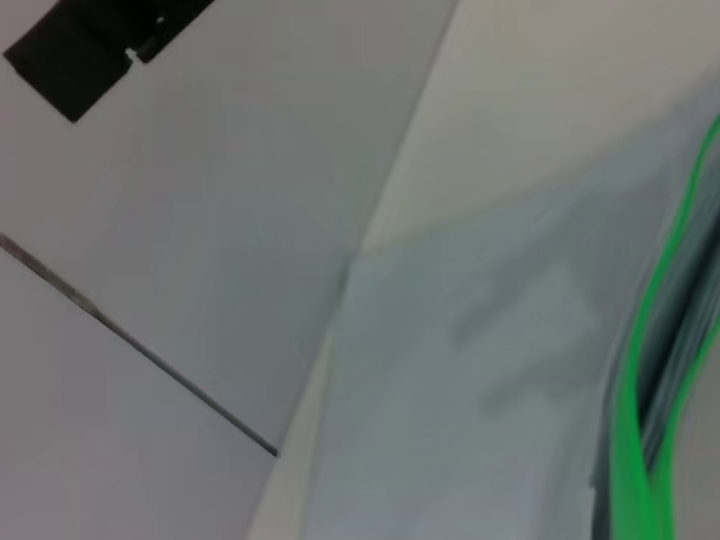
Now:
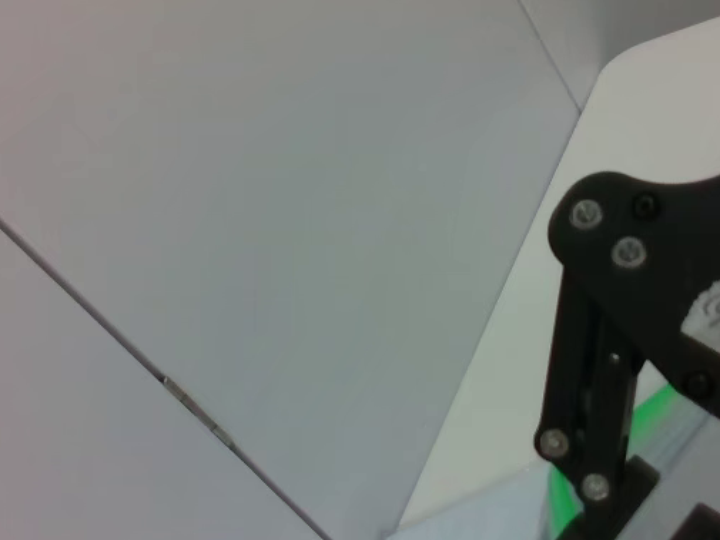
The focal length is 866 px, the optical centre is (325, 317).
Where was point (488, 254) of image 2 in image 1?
[390, 94]
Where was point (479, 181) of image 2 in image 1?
[375, 10]
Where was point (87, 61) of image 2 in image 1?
out of view
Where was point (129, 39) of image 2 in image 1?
out of view
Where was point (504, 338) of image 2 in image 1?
[411, 185]
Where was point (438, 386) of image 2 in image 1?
[341, 242]
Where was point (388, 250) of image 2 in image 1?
[272, 88]
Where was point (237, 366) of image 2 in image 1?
[96, 224]
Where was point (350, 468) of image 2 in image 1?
[244, 333]
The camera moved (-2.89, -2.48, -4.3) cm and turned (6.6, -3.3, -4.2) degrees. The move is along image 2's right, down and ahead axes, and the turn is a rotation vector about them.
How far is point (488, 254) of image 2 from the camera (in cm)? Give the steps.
In image 1: (390, 94)
Lens distortion: small
Without the rotation = (390, 94) rotated by (-6.6, 3.3, 4.2) degrees = (451, 204)
Shift in y = 204 - 254 = -50 px
Pixels from centre = 204 - 317 = -113 px
Depth = (focal length * move down - pixels from centre * move ahead) / shift = (866 * (-2.48) - (-113) * (-4.3)) / (-50) = (-2147.68 - 485.9) / (-50) = -2633.58 / (-50) = 52.7 cm
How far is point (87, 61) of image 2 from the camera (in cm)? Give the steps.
In image 1: out of view, so can't triangulate
Depth: about 34.4 cm
